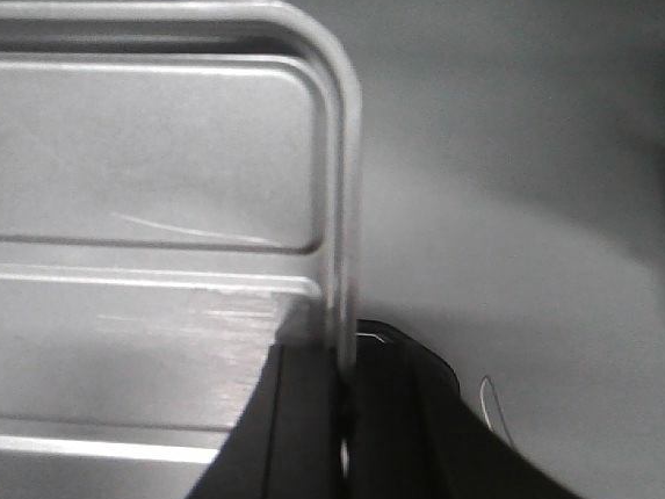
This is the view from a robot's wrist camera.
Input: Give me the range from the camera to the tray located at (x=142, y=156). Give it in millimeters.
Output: Its depth is about 119 millimeters.
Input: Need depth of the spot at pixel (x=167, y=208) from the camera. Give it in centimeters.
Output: Its depth is about 12.3 centimeters.
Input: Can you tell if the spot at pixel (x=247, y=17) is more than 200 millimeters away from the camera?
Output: No.
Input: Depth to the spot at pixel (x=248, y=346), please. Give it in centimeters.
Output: The spot at pixel (x=248, y=346) sits about 14.8 centimeters away.
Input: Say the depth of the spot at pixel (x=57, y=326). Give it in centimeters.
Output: Approximately 16.2 centimeters.
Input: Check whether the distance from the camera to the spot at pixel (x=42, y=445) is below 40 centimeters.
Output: Yes.
